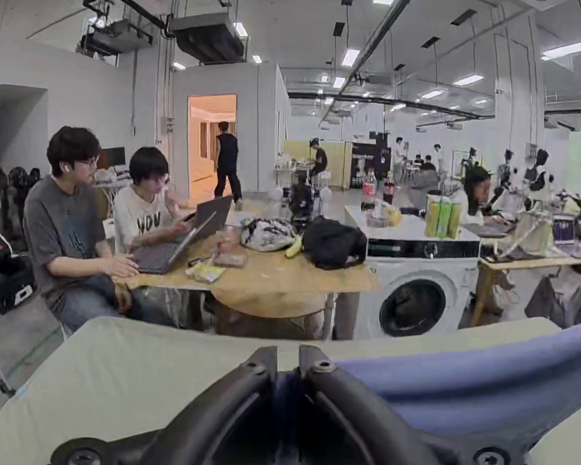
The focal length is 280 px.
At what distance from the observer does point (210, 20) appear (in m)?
3.626

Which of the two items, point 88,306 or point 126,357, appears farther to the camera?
point 88,306

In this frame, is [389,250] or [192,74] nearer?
[389,250]

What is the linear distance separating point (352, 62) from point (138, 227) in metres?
6.666

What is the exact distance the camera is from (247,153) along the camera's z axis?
18.915 ft

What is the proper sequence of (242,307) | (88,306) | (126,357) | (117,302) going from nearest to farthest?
(126,357) < (88,306) < (117,302) < (242,307)

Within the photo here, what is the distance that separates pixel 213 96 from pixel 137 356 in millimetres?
5863

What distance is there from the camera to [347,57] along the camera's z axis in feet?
18.535

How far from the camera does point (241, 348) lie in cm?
84.2

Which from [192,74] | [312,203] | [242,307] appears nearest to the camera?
[242,307]

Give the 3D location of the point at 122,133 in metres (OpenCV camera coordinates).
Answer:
(-3.446, -2.027, 4.768)

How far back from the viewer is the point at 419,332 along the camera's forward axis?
1236 millimetres

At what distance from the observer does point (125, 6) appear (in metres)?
3.117

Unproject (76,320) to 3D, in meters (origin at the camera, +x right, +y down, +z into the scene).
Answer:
(-0.907, 0.382, 0.908)

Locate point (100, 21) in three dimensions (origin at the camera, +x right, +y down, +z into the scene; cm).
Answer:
(-327.4, -366.3, 310.2)

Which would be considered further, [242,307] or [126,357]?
[242,307]

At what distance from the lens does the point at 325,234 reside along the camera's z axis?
3.584 feet

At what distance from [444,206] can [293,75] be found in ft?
24.825

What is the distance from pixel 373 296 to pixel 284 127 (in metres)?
6.322

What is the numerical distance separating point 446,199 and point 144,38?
18.648 ft

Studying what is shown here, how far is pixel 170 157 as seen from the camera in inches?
220.32

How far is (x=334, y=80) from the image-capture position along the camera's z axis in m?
7.233

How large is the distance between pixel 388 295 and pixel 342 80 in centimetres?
773.6
